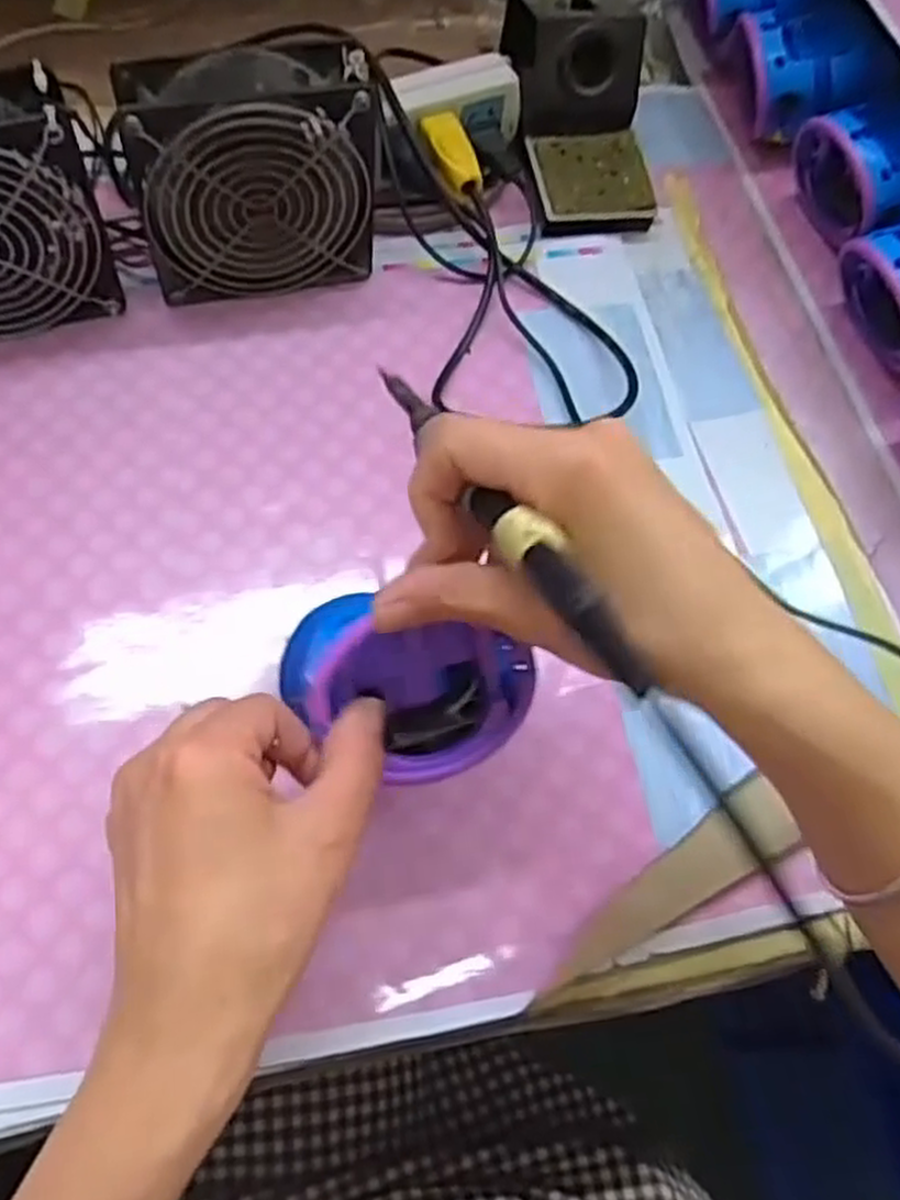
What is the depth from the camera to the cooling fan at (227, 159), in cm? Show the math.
Edges: (107, 160), (377, 160)
Actual size across the view ≈ 14.0 cm
Apparent size = 377 - 107 = 270 px
Focal length ≈ 850 px
Distance = focal length · actual size / apparent size = 850 · 14.0 / 270 = 44.1 cm
